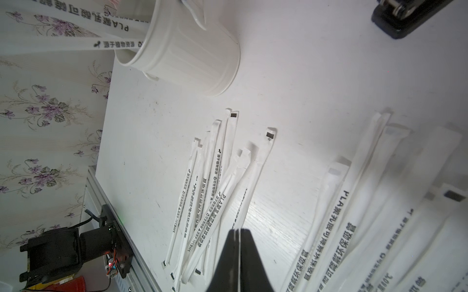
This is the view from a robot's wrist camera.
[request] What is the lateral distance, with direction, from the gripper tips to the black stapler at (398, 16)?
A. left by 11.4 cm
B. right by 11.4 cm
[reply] B
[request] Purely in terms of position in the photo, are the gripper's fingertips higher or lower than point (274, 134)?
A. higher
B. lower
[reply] B
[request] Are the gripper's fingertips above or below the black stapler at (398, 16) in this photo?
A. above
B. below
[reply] B
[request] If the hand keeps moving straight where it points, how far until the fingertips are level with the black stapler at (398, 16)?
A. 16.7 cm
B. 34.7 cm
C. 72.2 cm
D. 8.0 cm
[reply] D
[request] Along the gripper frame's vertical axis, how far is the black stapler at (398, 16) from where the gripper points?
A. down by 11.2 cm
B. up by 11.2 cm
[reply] B
